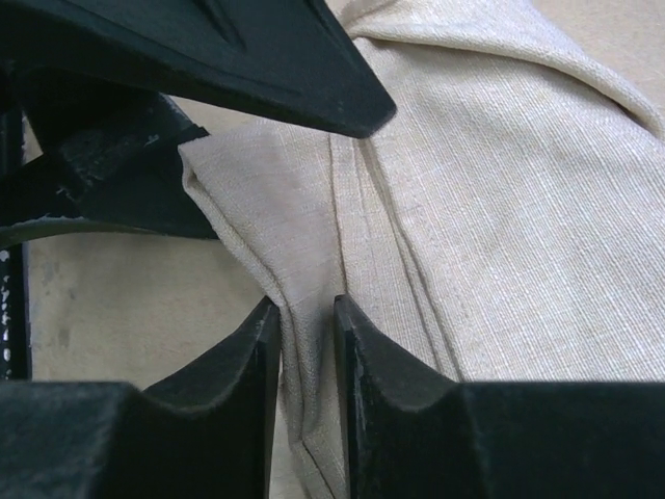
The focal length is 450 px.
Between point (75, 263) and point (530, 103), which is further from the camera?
point (75, 263)

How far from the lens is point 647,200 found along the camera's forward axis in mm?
147

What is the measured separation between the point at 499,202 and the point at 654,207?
46mm

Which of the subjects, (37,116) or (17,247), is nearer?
(37,116)

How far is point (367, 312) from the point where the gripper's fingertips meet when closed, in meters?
0.021

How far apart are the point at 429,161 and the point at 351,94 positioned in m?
0.079

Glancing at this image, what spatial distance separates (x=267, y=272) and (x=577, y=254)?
10.0cm

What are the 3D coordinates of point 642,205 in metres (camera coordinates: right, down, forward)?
(0.098, -0.014, 0.147)

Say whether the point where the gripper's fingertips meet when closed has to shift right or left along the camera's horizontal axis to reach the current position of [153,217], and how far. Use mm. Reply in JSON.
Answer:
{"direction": "left", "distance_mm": 56}

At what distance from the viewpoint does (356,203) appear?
17.0 cm

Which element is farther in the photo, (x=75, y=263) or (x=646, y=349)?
(x=75, y=263)

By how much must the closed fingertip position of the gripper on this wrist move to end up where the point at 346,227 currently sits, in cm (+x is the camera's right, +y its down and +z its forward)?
(1.3, -2.6, 1.7)

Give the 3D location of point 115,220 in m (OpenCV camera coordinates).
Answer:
(-0.077, -0.010, 0.156)

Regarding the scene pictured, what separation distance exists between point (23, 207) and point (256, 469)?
0.394ft

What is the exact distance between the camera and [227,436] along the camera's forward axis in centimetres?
6.2

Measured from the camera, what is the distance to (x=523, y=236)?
154 mm

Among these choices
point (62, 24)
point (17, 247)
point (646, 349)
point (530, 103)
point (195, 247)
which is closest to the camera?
point (62, 24)

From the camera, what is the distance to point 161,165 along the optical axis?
166mm

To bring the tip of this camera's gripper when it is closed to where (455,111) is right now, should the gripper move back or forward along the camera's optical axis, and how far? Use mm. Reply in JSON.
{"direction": "forward", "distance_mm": 19}

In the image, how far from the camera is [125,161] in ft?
0.532

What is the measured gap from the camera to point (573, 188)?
6.00 inches

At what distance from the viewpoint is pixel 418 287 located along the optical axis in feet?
0.508

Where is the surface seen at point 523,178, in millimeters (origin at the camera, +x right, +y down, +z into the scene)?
(65, -24, 158)

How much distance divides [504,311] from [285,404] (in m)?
0.078

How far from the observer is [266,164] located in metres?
0.170

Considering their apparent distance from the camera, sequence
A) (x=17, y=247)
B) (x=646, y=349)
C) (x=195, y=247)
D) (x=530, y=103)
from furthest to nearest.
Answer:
1. (x=17, y=247)
2. (x=195, y=247)
3. (x=530, y=103)
4. (x=646, y=349)

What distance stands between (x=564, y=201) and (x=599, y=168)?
1.5cm
